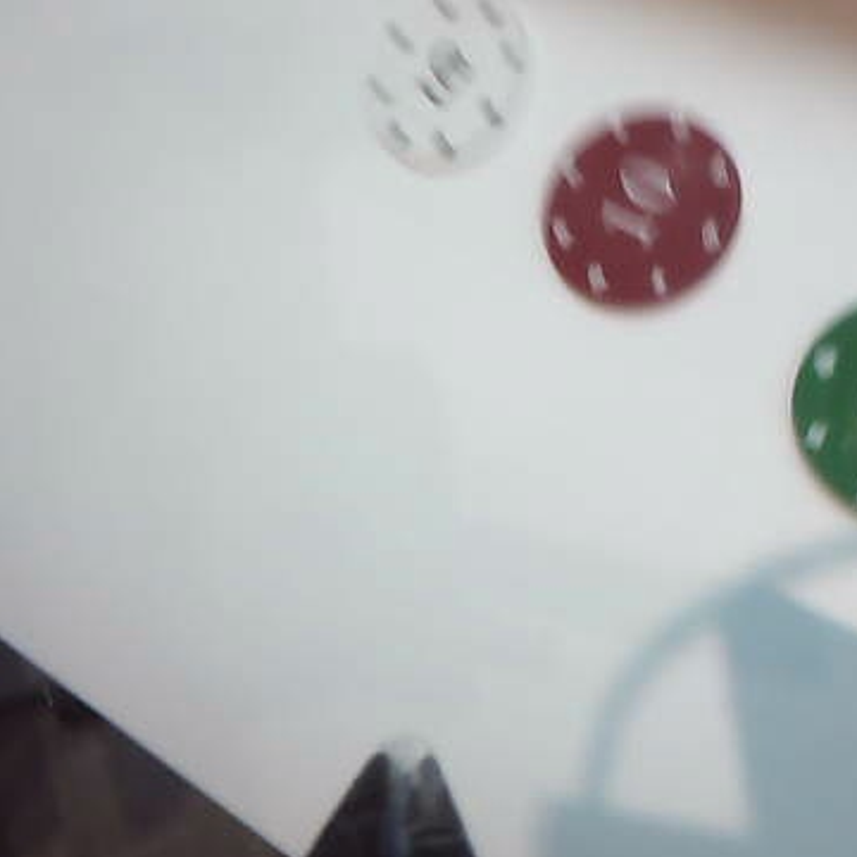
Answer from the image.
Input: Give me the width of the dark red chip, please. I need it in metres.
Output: 0.038 m.
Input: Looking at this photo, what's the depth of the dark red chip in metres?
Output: 0.203 m.
